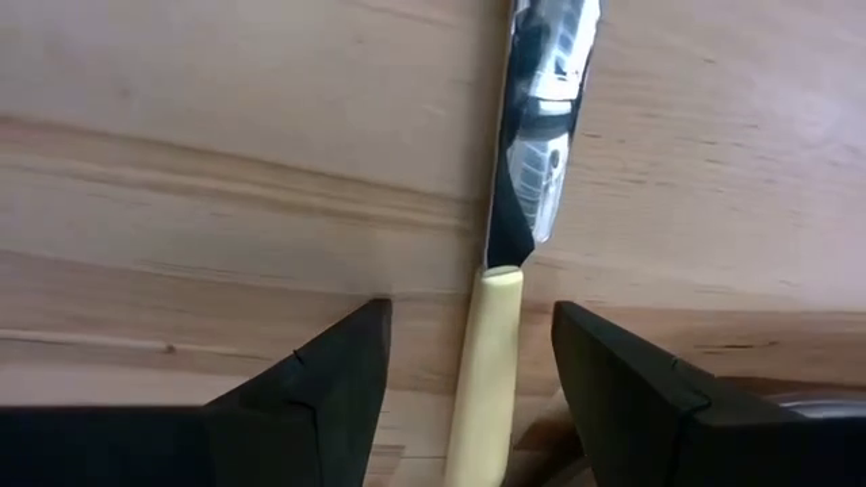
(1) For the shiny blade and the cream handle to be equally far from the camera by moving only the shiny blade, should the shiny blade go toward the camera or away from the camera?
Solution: away from the camera
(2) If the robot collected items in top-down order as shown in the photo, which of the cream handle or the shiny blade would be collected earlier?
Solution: the shiny blade
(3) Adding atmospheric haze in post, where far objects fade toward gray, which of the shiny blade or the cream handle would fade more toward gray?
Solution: the cream handle
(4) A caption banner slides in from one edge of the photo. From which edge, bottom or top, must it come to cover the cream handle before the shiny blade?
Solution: bottom
